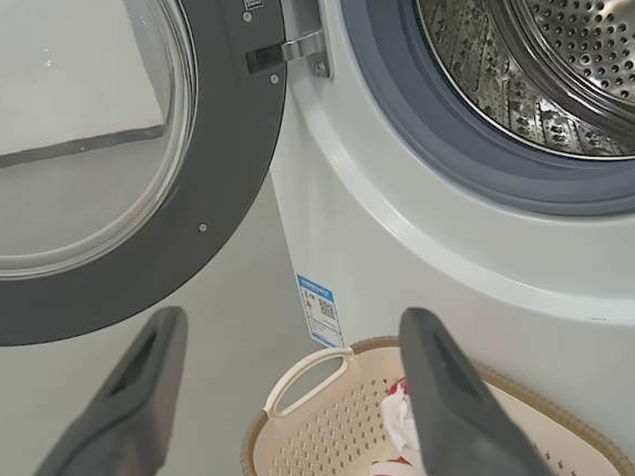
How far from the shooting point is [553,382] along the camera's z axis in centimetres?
45.3

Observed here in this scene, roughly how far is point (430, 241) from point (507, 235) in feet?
0.246

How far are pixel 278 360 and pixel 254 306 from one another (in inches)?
5.16

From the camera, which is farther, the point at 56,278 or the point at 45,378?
the point at 45,378

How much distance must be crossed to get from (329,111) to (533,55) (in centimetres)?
28.6

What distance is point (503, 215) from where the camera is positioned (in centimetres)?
42.8

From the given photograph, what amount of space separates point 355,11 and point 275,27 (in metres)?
0.068

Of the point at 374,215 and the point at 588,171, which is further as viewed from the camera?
the point at 374,215

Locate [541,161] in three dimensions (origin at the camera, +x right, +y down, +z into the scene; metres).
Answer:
(0.167, -0.058, 0.416)

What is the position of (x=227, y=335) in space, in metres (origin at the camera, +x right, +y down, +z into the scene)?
(-0.134, 0.143, 0.788)

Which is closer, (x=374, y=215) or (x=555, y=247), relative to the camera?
(x=555, y=247)

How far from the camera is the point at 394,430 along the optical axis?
1.448 ft

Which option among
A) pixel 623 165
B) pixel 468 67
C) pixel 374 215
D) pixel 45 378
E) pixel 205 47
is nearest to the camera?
pixel 623 165

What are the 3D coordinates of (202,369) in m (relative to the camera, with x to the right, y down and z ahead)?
(-0.160, 0.181, 0.733)

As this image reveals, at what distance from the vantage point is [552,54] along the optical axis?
24.77 inches

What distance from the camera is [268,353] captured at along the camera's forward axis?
744 millimetres

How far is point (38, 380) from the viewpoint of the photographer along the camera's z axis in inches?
29.79

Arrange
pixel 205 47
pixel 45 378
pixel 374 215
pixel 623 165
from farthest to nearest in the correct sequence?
pixel 45 378, pixel 374 215, pixel 205 47, pixel 623 165

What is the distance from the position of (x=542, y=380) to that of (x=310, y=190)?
275 mm

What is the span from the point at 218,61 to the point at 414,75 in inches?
6.46

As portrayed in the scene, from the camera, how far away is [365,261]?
554mm

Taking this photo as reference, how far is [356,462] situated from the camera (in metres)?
0.551

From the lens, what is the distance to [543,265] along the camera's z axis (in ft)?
1.394
